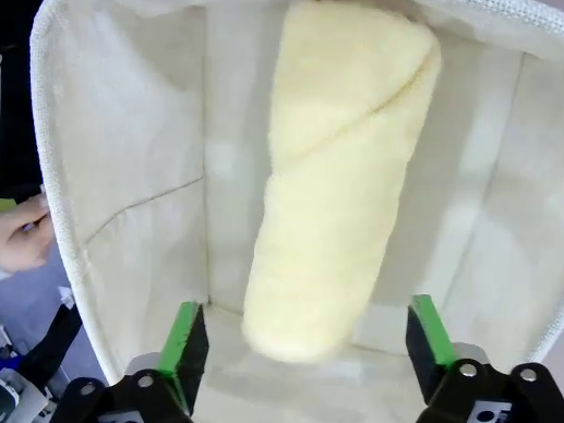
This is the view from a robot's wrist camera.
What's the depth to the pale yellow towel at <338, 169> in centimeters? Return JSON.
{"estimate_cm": 18.3}
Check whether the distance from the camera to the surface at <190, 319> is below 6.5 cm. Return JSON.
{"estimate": false}
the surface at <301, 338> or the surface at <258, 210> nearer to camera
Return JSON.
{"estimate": "surface at <301, 338>"}
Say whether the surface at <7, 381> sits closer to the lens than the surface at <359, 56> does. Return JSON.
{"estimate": false}
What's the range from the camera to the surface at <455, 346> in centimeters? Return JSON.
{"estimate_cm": 11.1}
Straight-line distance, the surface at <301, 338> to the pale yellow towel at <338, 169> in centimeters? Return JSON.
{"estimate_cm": 11.1}
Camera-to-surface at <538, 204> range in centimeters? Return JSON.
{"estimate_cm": 16.9}
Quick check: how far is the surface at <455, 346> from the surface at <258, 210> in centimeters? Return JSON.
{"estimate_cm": 19.5}
